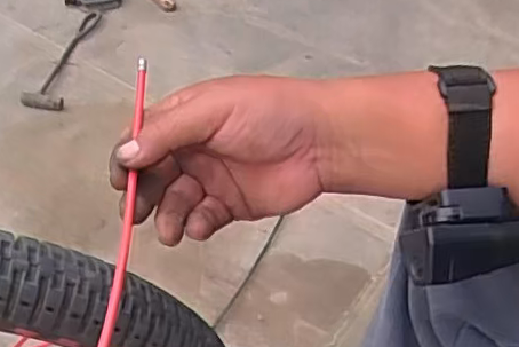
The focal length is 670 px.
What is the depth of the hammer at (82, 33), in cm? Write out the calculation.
Edge pixels: (101, 13), (26, 107)
True size across the line of sight ≈ 23.2 cm
Size in pixels = sqrt((101 - 26)^2 + (107 - 13)^2) = 120 px
Distance from the camera = focal length * true size / size in pixels = 670 * 23.2 / 120 = 129.5 cm
